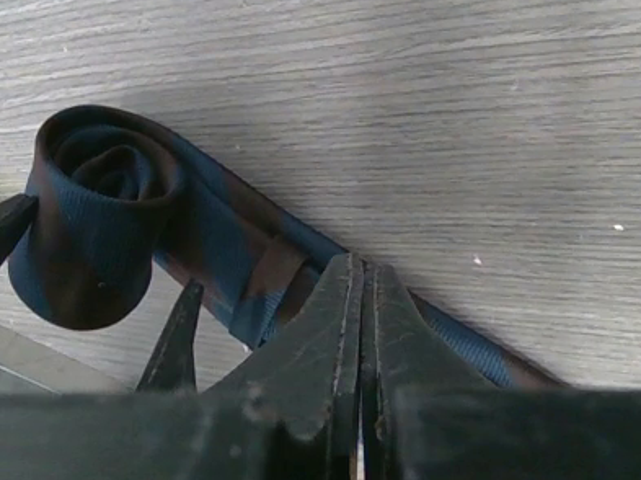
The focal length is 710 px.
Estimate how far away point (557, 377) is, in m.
0.220
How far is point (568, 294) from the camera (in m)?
0.215
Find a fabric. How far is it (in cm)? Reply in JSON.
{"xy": [144, 201], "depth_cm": 22.7}
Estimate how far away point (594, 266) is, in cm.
20.9
